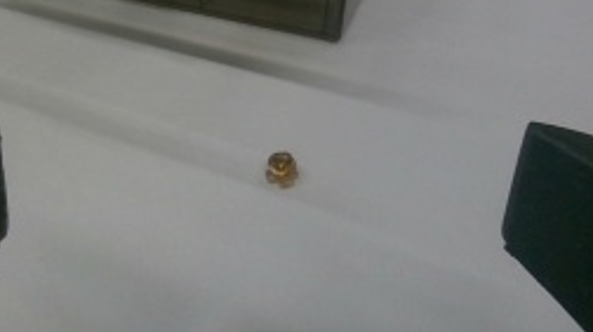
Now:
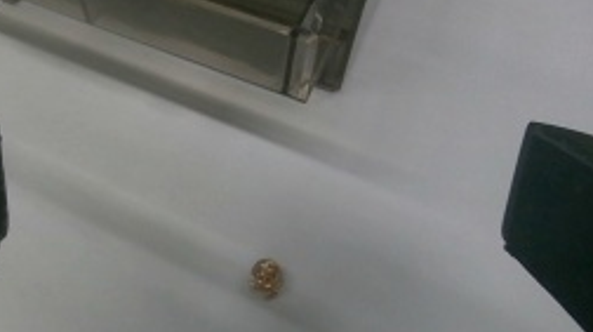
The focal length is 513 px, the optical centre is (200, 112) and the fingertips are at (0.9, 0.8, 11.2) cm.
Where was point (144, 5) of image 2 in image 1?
out of view
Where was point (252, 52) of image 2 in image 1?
out of view
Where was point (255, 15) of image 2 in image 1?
out of view
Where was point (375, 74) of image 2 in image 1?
[371, 30]
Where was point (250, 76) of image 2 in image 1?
out of view
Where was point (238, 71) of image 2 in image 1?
out of view
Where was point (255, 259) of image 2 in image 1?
[270, 154]
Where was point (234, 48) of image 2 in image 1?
out of view
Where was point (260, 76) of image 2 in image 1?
out of view
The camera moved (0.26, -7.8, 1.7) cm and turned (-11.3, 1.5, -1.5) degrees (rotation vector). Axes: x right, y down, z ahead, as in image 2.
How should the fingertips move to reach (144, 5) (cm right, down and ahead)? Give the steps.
Match in image 1: out of view, so can't triangulate
Estimated depth ≈ 15.4 cm
Right of the camera = (x − centre x) × depth ÷ focal length = (144 − 200) × 15.4 ÷ 513 = -1.7 cm
Down from the camera = (y − centre y) × depth ÷ focal length = (5 − 112) × 15.4 ÷ 513 = -3.2 cm
Offset = (right, down, depth) − fingertips = (-1.7, -3.2, 15.4) − (0.9, 0.8, 11.2) = (-2.6, -4.0, 4.2) cm
Between the fingers? no
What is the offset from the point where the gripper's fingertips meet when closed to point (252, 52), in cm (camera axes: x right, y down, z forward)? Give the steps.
Match in image 1: out of view, so can't triangulate
Estimated depth ≈ 14.7 cm
Right of the camera = (x − centre x) × depth ÷ focal length = (252 − 200) × 14.7 ÷ 513 = 1.5 cm
Down from the camera = (y − centre y) × depth ÷ focal length = (52 − 112) × 14.7 ÷ 513 = -1.7 cm
Offset = (right, down, depth) − fingertips = (1.5, -1.7, 14.7) − (0.9, 0.8, 11.2) = (0.6, -2.5, 3.5) cm
Between the fingers? no
